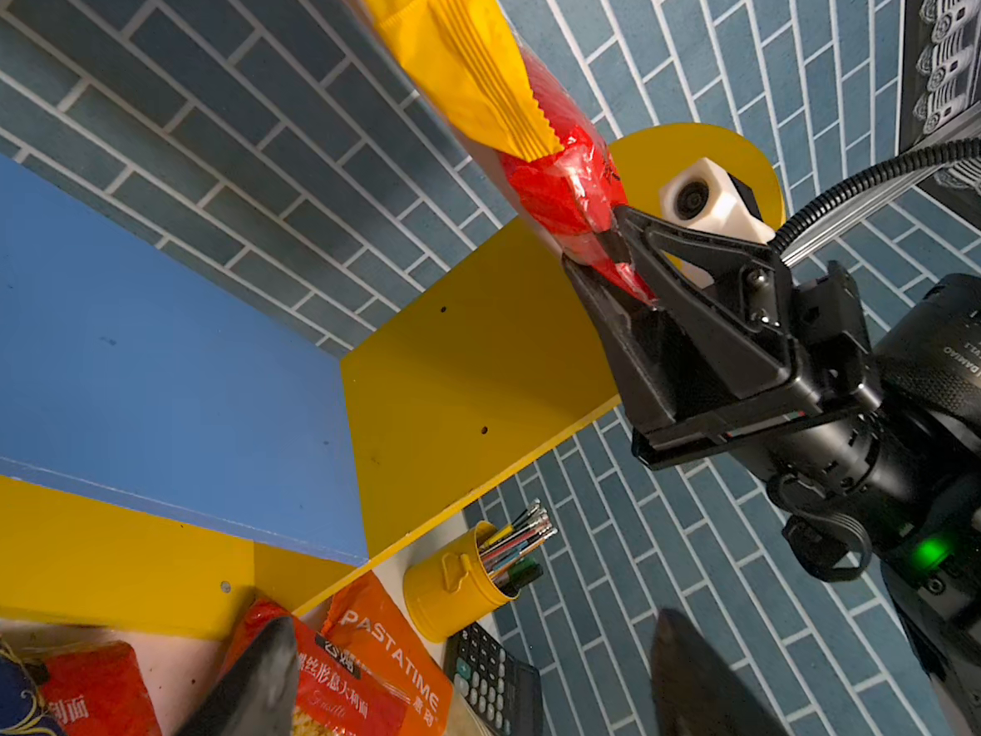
### How much do the fingers need to go left or right to get in line with the red spaghetti pack at 572,191?
Right 0.035 metres.

### fingertips to the red spaghetti pack at 572,191, forward component along the tool axis only?
0.116 metres.

### How far above or below the gripper's pointing line is the red spaghetti pack at 572,191 in the wrist camera image?
Up 0.039 metres.

